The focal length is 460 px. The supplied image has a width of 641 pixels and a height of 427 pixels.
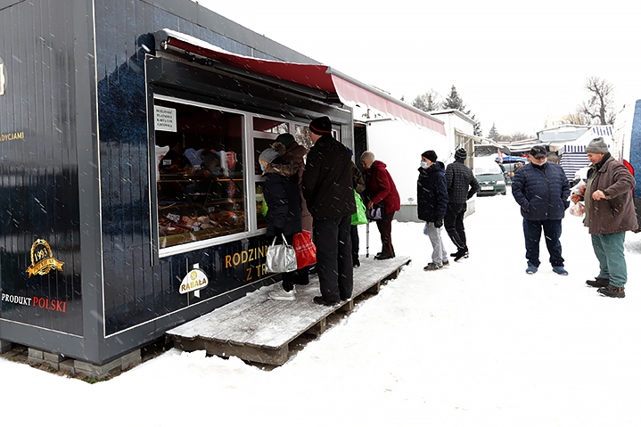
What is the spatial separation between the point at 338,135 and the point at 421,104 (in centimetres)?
5386

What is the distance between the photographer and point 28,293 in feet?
12.6

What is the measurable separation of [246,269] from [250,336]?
1.40 metres

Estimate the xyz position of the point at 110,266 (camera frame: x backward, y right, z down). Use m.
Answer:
(-3.49, -1.59, 0.40)

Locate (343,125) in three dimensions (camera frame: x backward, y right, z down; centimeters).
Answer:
(-759, 38, -145)

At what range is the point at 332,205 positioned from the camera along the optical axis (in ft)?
14.4

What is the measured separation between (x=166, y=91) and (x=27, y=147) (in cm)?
121

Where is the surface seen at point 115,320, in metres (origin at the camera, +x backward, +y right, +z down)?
(-3.55, -1.57, 0.82)

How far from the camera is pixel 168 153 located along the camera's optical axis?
426 cm

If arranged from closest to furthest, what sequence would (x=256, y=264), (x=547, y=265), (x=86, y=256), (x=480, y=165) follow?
1. (x=86, y=256)
2. (x=256, y=264)
3. (x=547, y=265)
4. (x=480, y=165)

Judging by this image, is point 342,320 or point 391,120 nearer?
point 342,320

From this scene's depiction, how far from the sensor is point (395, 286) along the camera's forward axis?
19.9 feet

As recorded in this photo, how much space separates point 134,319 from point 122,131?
149 cm

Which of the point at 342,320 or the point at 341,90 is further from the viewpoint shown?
the point at 342,320

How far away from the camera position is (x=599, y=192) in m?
5.26

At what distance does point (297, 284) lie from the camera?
5.40 meters

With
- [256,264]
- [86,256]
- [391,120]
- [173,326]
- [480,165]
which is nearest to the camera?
[86,256]

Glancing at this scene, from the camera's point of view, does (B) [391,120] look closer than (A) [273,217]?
No

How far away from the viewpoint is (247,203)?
516 cm

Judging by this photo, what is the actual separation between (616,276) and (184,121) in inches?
200

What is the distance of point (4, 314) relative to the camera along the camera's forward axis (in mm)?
4023

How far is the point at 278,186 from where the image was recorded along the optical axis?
178 inches

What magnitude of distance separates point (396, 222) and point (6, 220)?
402 inches
